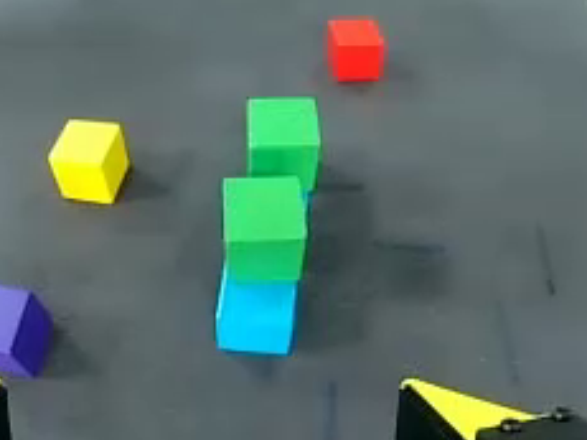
If the image were rotated by 180 degrees, would the green cube seen at 265,212 lie to the right or left of the yellow cube seen at 90,153?
Answer: Left.
If two balls were rolled at equal speed straight from the camera, one to the red cube seen at 354,47 and one to the purple cube seen at 6,326, which object would be hit first, the red cube seen at 354,47 or the purple cube seen at 6,326?
Answer: The purple cube.
In image pixel coordinates, with x growing rightward, does the yellow cube seen at 90,153 have a larger x value than the green cube seen at 265,212?
Answer: No.
After turning the image a quarter turn clockwise, would the blue cube seen at 252,309 sit below or above the red cube seen at 354,47?
Answer: Above.
Which direction would be a mistaken instruction for sliding from the purple cube seen at 6,326 over to the blue cube seen at 252,309 in this image, right or left?
Answer: Left.
Quick one: tapping the red cube seen at 354,47 to move it farther from the purple cube seen at 6,326. right or left side, as seen in the image?
Answer: Left.
